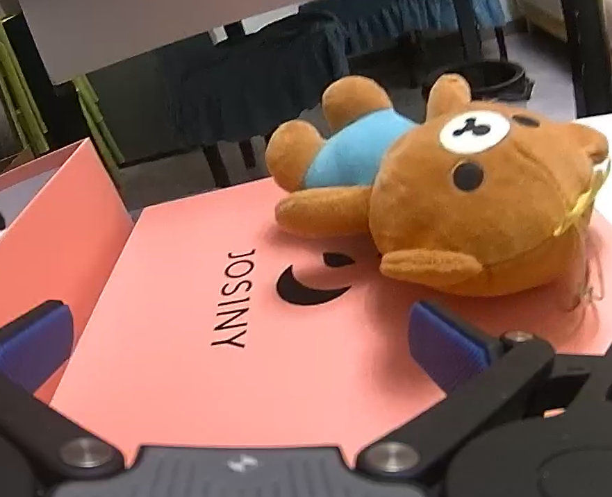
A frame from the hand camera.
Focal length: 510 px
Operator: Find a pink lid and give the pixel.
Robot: (252, 289)
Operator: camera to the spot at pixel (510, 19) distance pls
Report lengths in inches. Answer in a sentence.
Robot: The camera is 73.1 inches from the spot at pixel (510, 19).
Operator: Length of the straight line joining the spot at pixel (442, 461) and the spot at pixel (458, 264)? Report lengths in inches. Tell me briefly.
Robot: Somewhere around 5.8 inches.
